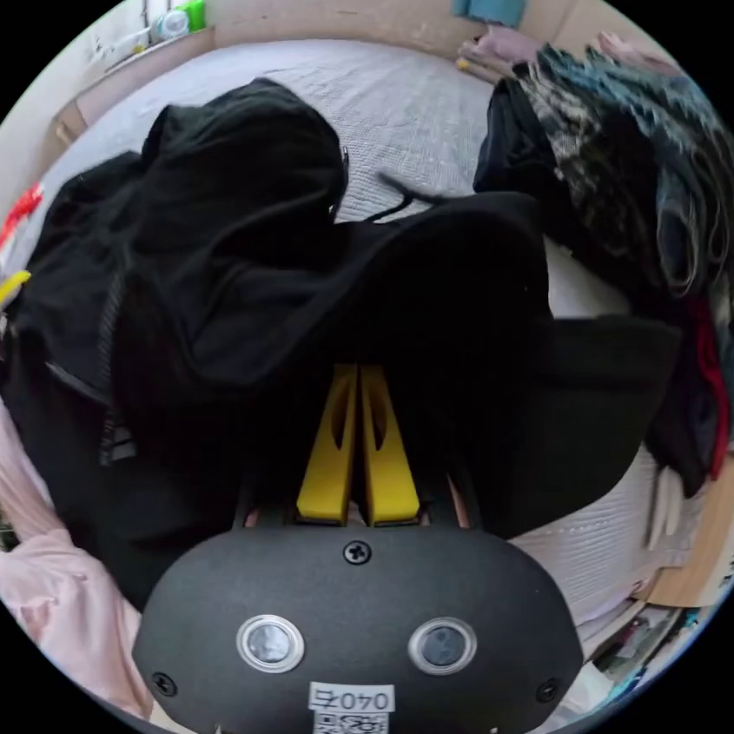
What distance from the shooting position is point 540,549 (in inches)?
5.85

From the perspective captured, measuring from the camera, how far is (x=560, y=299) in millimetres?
211

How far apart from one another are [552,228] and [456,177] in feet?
0.446

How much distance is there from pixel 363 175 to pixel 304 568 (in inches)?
11.96

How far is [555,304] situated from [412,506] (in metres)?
0.262

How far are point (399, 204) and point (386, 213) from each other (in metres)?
0.020

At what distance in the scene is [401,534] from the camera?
0.045 meters

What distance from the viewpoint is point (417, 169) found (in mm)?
229

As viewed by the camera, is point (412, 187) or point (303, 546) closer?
point (303, 546)

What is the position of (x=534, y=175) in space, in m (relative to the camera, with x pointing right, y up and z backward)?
(0.188, 0.210, -0.179)

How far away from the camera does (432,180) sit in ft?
0.742

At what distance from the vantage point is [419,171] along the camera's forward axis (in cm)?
22.8

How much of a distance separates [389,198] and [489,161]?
0.141 metres

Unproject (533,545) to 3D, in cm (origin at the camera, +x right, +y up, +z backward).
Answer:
(14.7, -15.6, -14.9)

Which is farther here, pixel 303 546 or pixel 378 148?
pixel 378 148

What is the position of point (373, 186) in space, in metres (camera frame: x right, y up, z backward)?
(0.008, 0.187, -0.212)

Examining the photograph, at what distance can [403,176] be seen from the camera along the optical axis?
0.728ft

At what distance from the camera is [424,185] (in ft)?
0.727

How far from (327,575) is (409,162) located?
1.164 feet

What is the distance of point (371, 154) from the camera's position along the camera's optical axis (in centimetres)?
22.7
